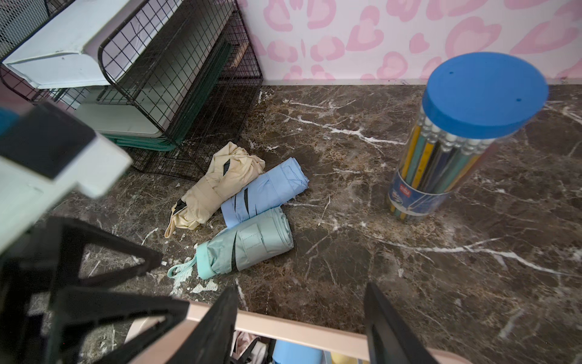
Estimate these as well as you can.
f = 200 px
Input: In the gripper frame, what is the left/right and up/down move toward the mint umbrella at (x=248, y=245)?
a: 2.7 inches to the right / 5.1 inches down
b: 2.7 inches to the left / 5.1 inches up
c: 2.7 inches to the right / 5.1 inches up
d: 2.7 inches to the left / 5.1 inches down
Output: d
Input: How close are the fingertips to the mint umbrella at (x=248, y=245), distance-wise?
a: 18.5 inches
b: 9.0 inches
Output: b
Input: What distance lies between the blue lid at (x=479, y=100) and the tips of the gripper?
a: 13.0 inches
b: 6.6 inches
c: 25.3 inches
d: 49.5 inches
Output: b
